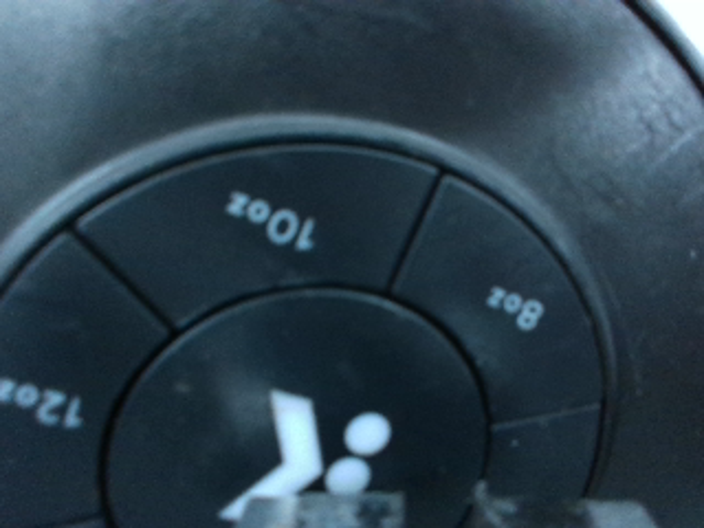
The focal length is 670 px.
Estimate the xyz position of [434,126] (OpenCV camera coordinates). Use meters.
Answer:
(0.006, -0.012, 0.061)

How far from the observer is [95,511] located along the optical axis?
0.213ft

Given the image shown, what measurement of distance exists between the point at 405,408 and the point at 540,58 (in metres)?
0.04

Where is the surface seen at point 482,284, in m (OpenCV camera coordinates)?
(0.012, 0.002, 0.067)

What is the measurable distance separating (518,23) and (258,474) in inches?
1.95

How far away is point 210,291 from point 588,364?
0.04 metres

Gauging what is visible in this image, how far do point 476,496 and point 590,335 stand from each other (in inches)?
0.85

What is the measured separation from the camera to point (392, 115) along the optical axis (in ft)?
0.20

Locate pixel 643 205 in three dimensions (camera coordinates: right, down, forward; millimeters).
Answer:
(28, -6, 69)

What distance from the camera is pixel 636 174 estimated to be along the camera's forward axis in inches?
2.66

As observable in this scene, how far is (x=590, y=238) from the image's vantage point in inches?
2.70

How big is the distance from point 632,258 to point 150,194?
0.158 ft

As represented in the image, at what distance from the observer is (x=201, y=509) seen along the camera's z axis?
0.07m

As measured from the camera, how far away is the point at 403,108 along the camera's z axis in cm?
6.0

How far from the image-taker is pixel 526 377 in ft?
0.23

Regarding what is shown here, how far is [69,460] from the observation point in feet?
0.21

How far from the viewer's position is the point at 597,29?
0.203ft

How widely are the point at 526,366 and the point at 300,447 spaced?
0.082 ft
